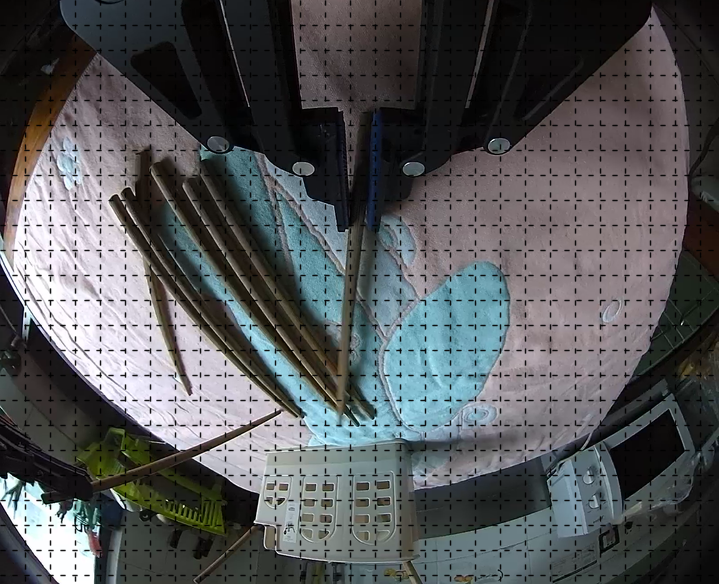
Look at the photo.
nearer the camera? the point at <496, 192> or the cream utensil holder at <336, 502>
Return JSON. {"result": "point at <496, 192>"}
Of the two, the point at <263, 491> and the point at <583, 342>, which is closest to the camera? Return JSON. {"result": "point at <583, 342>"}
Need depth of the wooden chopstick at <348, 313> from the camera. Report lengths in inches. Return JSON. {"result_in": 6.5}
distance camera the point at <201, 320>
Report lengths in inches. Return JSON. {"result_in": 6.7}
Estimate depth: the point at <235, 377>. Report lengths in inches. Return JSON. {"result_in": 8.5}
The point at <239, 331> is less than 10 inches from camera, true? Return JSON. {"result": true}
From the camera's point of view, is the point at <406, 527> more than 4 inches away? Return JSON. {"result": true}
